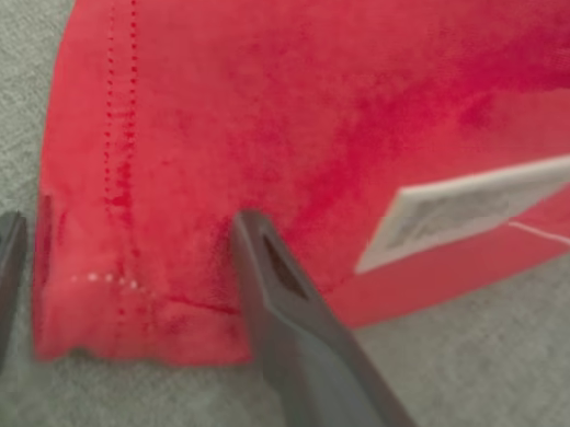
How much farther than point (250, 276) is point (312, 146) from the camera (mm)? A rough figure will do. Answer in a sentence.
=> The distance from the camera to point (312, 146) minus the distance to point (250, 276) comes out to 23 mm.
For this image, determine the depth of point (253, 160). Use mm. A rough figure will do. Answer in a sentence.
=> The distance between the lens and point (253, 160) is 109 mm.
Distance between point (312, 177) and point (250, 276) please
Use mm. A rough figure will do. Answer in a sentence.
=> Measured in 3D, the distance from point (312, 177) to point (250, 276) is 30 mm.
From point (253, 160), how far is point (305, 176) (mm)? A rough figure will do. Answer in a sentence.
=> The real-world distance between point (253, 160) and point (305, 176) is approximately 11 mm.
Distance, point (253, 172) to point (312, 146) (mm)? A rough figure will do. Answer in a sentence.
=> The distance separating point (253, 172) and point (312, 146) is roughly 13 mm.
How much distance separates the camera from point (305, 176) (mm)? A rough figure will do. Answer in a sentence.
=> From where the picture was taken, point (305, 176) is about 112 mm away.
